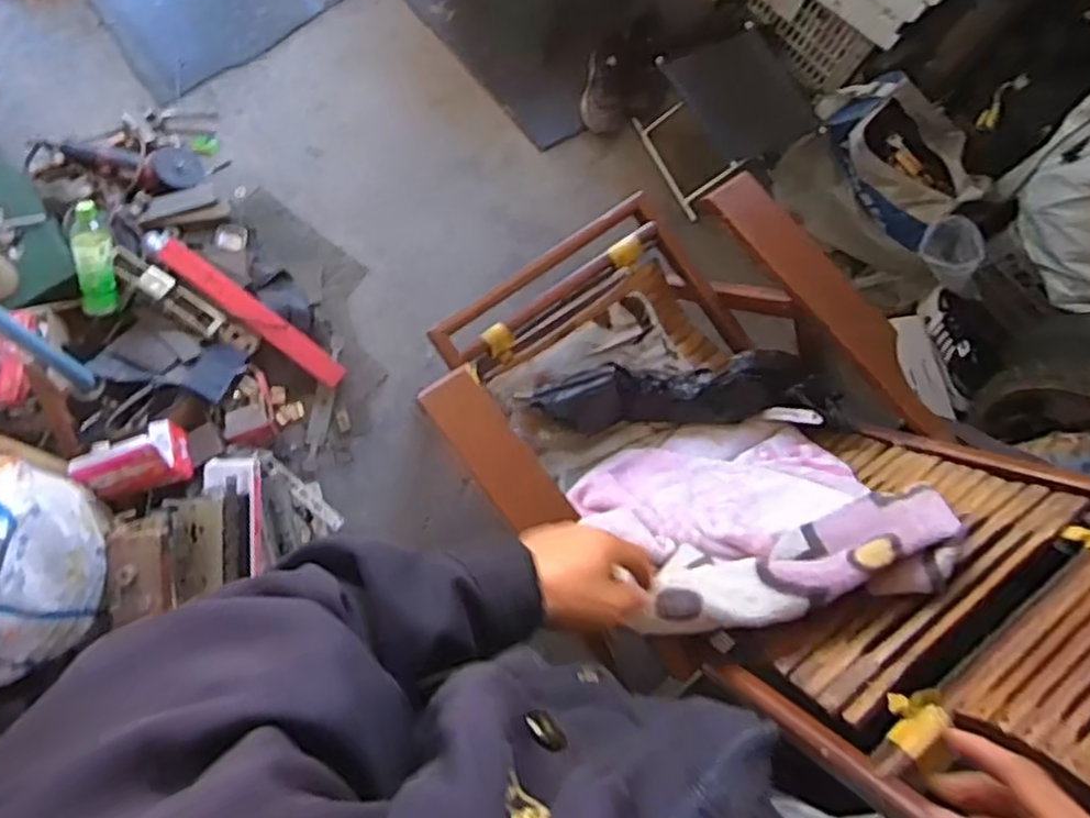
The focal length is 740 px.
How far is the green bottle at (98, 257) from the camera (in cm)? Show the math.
Opposite edges: (82, 199), (106, 316)
Real size ~ 20.7 cm
Size in pixels = sqrt((106 - 82)**2 + (316 - 199)**2) = 119 px
Distance from the camera = focal length * real size / size in pixels = 740 * 20.7 / 119 = 128.7 cm
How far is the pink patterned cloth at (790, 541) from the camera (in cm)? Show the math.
Opposite edges: (568, 491), (965, 531)
Real size ~ 49.3 cm
Size in pixels = sqrt((965 - 568)**2 + (531 - 491)**2) = 399 px
Distance from the camera = focal length * real size / size in pixels = 740 * 49.3 / 399 = 91.4 cm
